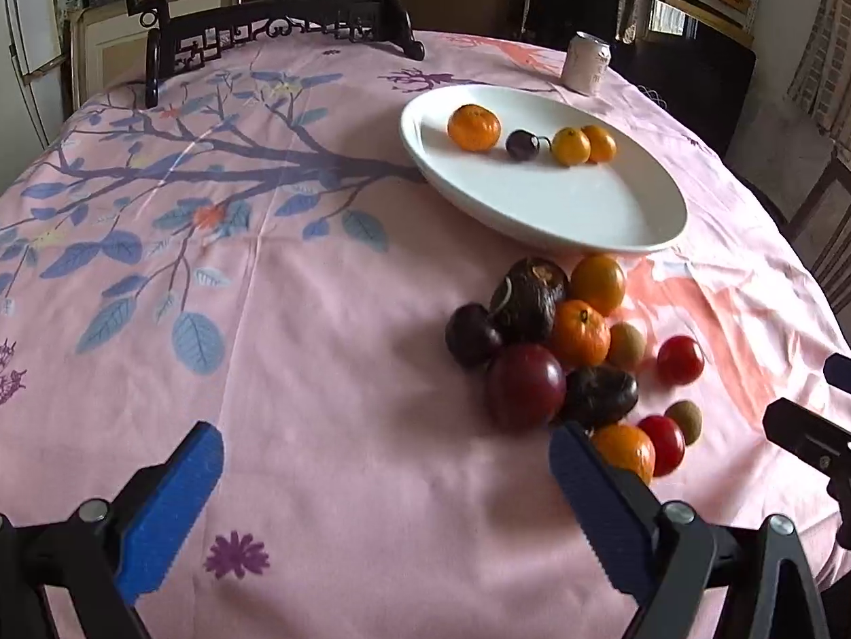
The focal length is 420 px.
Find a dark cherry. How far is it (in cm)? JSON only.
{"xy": [473, 339], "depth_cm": 19.7}
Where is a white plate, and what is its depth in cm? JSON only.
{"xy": [624, 205], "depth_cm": 31.4}
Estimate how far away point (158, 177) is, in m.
0.306
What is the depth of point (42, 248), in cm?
24.5
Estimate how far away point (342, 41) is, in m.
0.545
